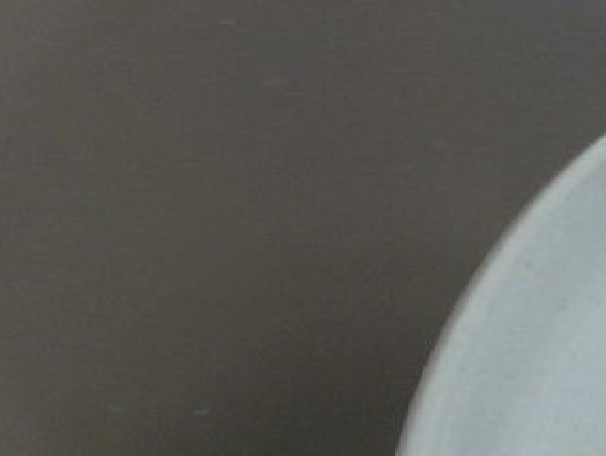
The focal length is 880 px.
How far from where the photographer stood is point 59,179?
0.733 ft

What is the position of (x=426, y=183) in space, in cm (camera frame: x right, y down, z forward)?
(3.5, -1.3, 24.8)

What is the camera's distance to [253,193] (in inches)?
9.29

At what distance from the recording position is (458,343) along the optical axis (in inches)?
7.23

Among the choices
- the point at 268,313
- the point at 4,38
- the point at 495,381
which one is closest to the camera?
the point at 495,381

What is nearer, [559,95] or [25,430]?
[25,430]

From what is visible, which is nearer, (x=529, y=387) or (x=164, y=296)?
(x=529, y=387)

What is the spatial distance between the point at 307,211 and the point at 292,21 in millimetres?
52

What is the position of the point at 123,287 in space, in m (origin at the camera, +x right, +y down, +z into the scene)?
(-0.047, 0.015, 0.230)

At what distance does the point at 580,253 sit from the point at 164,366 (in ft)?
0.36

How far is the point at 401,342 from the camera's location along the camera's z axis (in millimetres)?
251

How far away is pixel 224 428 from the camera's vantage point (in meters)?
0.24

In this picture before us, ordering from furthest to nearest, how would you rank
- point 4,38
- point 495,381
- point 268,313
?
point 268,313 > point 4,38 > point 495,381

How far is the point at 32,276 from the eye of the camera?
0.736 ft

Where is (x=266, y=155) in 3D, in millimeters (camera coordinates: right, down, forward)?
(-10, -20, 236)

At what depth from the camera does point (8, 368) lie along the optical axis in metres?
0.23

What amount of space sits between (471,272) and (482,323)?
0.07 m

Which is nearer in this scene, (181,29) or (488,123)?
(181,29)

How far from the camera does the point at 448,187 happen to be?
9.82 inches

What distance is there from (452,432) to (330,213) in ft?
0.25

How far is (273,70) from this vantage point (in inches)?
9.19

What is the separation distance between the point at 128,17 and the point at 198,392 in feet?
0.33

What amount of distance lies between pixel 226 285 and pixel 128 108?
0.176 ft
